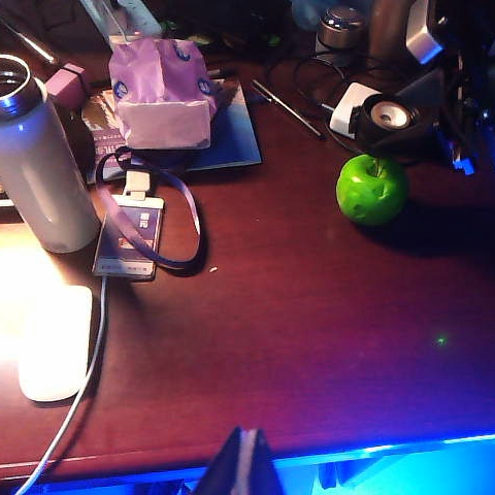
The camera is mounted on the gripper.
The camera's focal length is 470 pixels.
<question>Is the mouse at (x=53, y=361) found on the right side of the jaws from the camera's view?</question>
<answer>no</answer>
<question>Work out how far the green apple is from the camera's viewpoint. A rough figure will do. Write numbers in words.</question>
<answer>fifty centimetres</answer>
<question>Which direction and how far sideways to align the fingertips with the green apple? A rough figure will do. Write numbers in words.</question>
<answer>nine centimetres to the right</answer>
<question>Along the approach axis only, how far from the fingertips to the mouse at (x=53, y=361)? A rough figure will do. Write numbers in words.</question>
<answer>twenty-six centimetres</answer>
